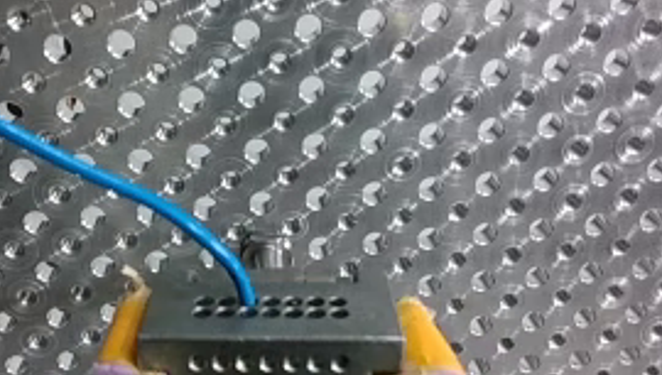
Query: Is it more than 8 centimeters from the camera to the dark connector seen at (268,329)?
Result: yep
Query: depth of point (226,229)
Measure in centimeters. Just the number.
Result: 26.2
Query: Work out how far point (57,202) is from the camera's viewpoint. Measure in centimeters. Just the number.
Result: 25.0
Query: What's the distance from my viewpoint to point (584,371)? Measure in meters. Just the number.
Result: 0.305
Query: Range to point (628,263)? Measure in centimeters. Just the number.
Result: 28.6
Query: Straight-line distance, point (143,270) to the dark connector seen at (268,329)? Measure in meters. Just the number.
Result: 0.144
